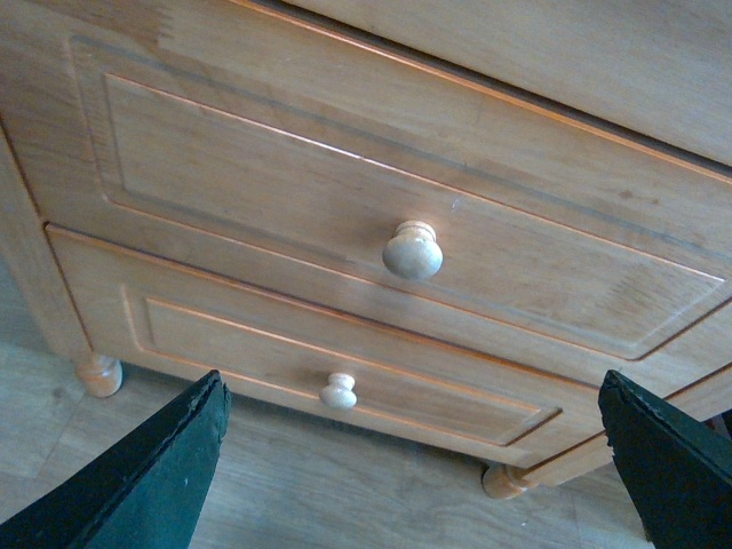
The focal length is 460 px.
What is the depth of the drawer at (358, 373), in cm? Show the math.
Real span ≈ 36.4 cm
Edge pixels: (70, 288), (581, 440)
Span in pixels = √((581 − 70)² + (440 − 288)²) = 533 px
Depth = focal length × real span ÷ span in pixels = 460 × 36.4 ÷ 533 = 31.4 cm
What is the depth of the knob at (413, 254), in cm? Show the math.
Real span ≈ 2.5 cm
Edge pixels: (400, 276), (430, 228)
Span in pixels = √((430 − 400)² + (276 − 228)²) = 57 px
Depth = focal length × real span ÷ span in pixels = 460 × 2.5 ÷ 57 = 20.2 cm
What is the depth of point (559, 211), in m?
0.181
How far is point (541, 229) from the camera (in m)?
0.189
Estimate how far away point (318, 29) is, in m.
0.143
